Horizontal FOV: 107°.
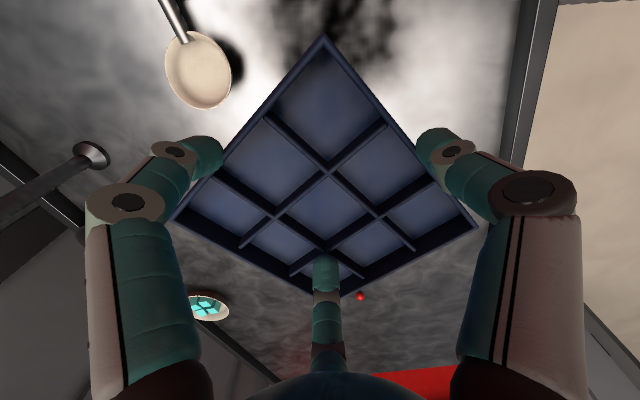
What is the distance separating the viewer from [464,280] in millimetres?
535

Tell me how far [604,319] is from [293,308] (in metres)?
3.414

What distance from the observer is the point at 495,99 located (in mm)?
305

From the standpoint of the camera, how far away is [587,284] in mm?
1974

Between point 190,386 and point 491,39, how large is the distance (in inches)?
14.83

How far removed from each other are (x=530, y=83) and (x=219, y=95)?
1.178ft

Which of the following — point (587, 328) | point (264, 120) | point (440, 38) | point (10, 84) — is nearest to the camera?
point (264, 120)

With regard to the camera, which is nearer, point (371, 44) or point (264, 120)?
point (264, 120)

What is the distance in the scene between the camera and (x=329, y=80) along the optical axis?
111 millimetres

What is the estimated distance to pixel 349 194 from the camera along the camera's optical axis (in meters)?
0.138

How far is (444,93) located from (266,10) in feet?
0.750

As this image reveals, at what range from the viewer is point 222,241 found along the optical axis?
0.159m

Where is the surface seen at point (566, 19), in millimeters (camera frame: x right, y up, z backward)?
(961, 704, -932)

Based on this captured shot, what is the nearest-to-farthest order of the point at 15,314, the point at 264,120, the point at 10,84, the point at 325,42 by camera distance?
the point at 325,42
the point at 264,120
the point at 10,84
the point at 15,314

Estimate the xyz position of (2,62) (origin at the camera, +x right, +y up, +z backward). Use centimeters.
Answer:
(-37.5, 16.3, -28.3)

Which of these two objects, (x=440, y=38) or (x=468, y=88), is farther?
(x=468, y=88)

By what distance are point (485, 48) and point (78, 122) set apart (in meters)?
0.524

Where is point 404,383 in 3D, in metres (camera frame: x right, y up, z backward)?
(0.406, -0.881, -1.148)

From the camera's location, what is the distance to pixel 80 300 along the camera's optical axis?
2.669ft

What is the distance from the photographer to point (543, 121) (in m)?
1.171

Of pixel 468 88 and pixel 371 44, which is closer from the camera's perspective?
pixel 371 44

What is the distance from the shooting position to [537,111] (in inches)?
44.97

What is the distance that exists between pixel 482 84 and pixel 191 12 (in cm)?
34.4
